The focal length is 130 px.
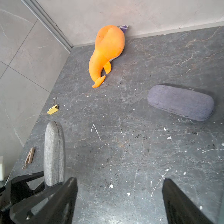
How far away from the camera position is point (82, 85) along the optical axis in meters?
0.57

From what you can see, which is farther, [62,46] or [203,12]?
[62,46]

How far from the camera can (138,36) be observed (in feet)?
1.69

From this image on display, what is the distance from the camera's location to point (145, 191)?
29.9 centimetres

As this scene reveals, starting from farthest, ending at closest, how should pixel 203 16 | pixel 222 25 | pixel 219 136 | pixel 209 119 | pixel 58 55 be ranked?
pixel 58 55, pixel 203 16, pixel 222 25, pixel 209 119, pixel 219 136

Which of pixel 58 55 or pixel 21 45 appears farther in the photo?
pixel 58 55

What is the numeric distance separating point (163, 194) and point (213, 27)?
493 mm

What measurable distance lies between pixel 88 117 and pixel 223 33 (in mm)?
496

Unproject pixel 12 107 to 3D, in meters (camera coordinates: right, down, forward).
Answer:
(-0.453, -0.019, 0.612)

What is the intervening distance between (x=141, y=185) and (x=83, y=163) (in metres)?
0.20

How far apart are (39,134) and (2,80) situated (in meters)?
0.26

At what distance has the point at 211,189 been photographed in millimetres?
241

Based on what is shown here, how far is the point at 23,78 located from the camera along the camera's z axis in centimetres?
63.3

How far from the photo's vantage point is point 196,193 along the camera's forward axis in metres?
0.25

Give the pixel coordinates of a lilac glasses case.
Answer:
(180,103)

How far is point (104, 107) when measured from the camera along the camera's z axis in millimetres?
460

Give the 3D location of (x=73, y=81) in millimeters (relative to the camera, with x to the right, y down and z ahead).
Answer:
(-182, -134, 614)

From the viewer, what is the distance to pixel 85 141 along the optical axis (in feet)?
1.46
